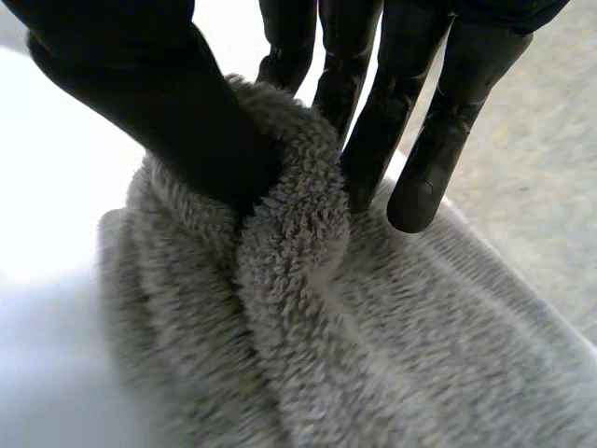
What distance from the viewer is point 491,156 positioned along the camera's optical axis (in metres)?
0.663

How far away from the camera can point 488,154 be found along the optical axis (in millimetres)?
668

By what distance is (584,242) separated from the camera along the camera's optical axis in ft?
1.768

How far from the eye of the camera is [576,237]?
548 mm

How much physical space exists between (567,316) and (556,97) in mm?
352

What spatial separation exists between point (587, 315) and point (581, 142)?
26.2cm

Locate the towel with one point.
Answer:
(290, 243)

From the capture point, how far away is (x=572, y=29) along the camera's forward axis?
0.600 m

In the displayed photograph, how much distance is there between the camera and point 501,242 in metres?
0.626

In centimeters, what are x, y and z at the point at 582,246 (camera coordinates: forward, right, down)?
(54.0, 42.6, 3.8)

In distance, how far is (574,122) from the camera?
0.574 m

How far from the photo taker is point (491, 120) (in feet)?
2.212

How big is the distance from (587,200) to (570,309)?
0.540ft

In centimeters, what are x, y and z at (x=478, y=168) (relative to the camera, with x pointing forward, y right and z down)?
(67.7, 34.0, -9.7)
